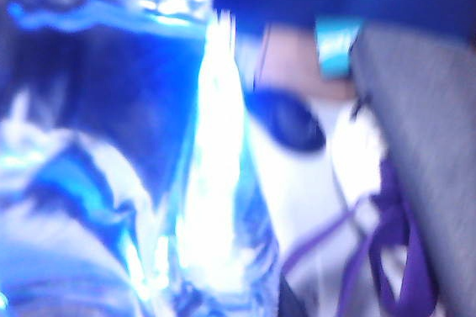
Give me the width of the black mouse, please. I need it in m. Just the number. 0.052
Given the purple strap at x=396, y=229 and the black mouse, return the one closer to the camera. purple strap
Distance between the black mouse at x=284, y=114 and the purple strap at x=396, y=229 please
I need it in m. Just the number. 0.189
